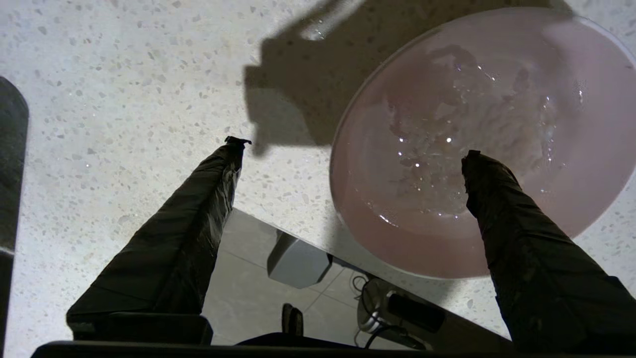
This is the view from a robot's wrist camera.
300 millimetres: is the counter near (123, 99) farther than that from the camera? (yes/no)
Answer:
no
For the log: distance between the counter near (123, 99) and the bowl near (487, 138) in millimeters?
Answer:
Somewhere around 191 millimetres.
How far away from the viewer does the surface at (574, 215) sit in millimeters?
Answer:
Depth: 146 millimetres.
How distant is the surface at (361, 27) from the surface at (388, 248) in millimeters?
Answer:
It's about 106 millimetres.
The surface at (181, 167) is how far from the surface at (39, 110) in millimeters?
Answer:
It comes to 79 millimetres.
